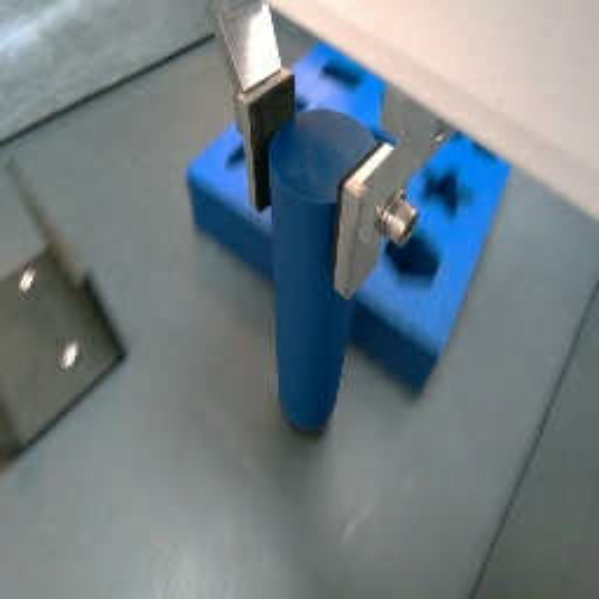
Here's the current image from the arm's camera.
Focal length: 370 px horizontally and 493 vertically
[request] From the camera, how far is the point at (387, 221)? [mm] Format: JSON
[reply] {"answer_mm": 109}
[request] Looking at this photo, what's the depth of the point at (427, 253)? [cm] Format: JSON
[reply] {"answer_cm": 27.7}
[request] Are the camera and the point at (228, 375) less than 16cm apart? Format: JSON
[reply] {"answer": false}
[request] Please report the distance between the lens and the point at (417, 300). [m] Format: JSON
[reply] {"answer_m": 0.253}
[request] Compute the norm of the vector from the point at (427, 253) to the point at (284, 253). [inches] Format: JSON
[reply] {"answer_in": 6.7}
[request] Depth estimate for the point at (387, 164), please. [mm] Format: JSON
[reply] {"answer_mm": 105}
